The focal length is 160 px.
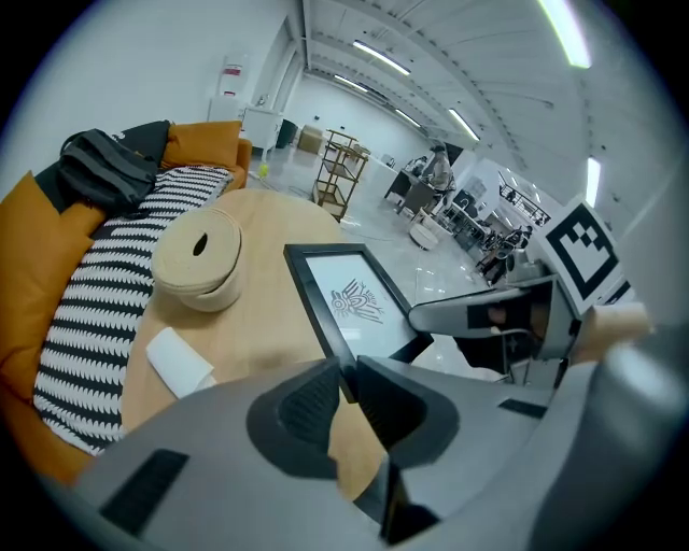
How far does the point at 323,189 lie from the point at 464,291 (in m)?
2.397

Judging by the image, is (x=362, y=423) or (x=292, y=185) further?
(x=292, y=185)

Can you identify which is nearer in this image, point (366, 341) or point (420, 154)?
point (366, 341)

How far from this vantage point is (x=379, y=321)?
0.144m

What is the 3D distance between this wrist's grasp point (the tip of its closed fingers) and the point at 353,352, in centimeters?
1.6

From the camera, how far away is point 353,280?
0.158 meters

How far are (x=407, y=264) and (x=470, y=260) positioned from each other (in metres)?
2.768

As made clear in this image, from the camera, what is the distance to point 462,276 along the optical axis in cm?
238.6

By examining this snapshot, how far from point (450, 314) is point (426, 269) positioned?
2036 mm

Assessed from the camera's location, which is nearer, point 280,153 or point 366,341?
point 366,341

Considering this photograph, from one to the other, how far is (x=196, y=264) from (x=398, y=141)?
6264 millimetres

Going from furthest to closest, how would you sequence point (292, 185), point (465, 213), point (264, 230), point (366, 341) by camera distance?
point (465, 213)
point (292, 185)
point (264, 230)
point (366, 341)

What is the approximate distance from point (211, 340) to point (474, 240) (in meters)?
5.072

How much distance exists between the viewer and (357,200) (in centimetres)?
247.3

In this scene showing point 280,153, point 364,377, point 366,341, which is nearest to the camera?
point 364,377

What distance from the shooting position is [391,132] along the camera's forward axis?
4110mm

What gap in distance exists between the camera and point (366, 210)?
2330mm

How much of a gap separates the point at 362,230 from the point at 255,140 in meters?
2.193

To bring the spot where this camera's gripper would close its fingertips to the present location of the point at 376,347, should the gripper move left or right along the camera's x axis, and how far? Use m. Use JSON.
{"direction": "right", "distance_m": 0.019}

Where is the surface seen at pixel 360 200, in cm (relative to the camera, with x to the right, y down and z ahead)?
(25.9, -124.3, 252.4)

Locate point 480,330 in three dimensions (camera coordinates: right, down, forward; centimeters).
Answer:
(10.6, 4.3, 10.1)

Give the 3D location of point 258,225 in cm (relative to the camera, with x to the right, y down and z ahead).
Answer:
(-27.2, -16.2, 47.2)

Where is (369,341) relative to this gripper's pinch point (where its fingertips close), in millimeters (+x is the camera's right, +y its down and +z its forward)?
(14, 3, 22)

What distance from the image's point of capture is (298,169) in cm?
238.3

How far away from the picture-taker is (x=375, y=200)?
2.880m

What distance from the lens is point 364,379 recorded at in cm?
9.4

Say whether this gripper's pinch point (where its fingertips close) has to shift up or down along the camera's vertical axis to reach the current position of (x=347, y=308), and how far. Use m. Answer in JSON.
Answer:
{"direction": "up", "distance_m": 0.025}
